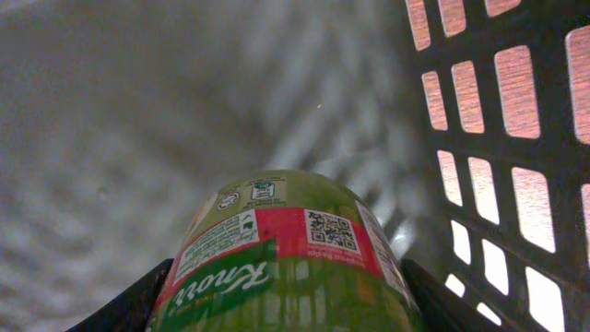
Operator: Using depth, how far is the green Knorr pack at 276,244 from the spot at pixel 549,271? (Unit: cm)
Robot: ~8.7cm
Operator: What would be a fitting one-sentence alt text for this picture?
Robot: A green Knorr pack is seen close up over a grey surface, beside a dark lattice with rows of openings.
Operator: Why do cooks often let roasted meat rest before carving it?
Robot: Resting helps the meat hold on to more of its juices when it is cut.
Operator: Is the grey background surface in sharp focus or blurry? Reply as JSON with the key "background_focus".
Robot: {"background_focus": "blurry"}
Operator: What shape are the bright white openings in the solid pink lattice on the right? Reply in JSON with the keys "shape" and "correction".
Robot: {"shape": "roughly rectangular with rounded corners", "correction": "The lattice is dark, nearly black, not pink."}
